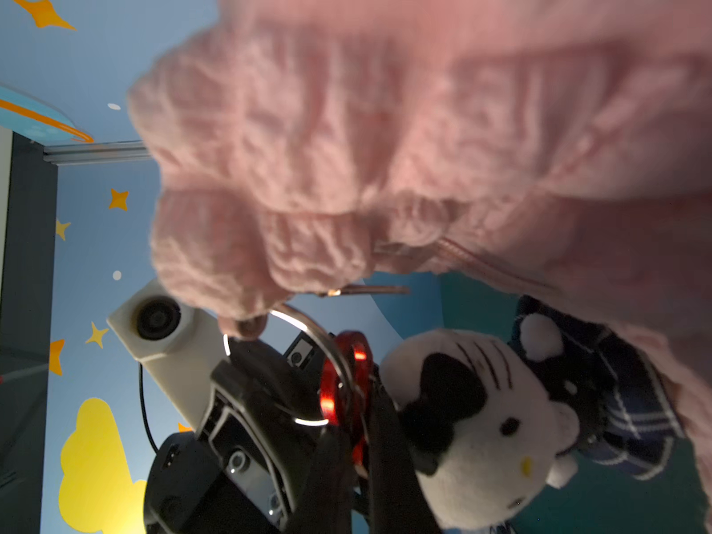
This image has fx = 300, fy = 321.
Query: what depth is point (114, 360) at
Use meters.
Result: 0.722 meters
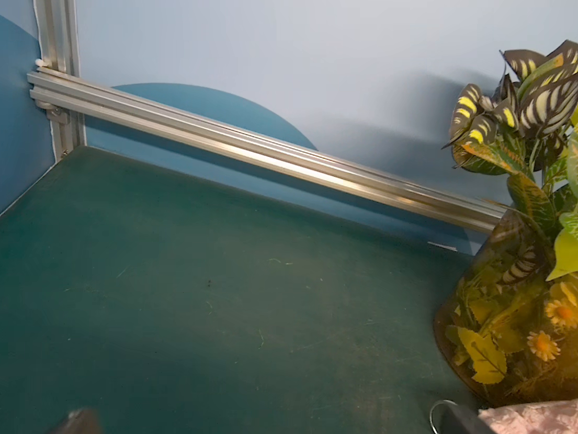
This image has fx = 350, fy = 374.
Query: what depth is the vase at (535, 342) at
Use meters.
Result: 0.321 meters
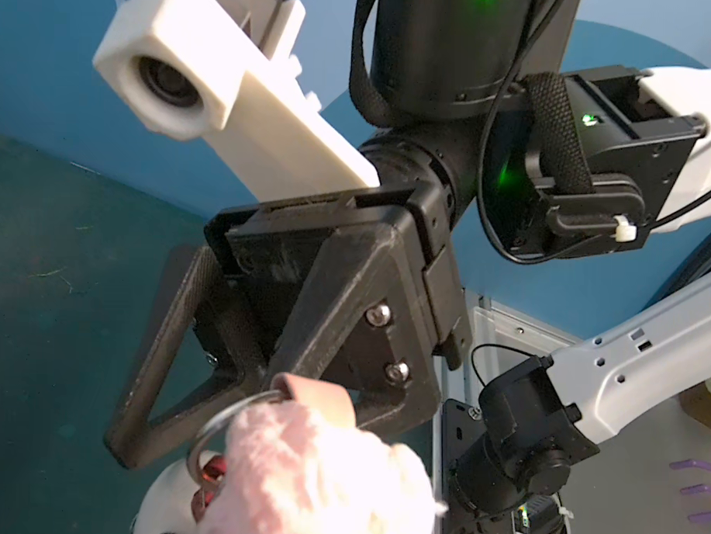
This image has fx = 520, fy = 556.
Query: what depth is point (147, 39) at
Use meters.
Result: 0.128 meters
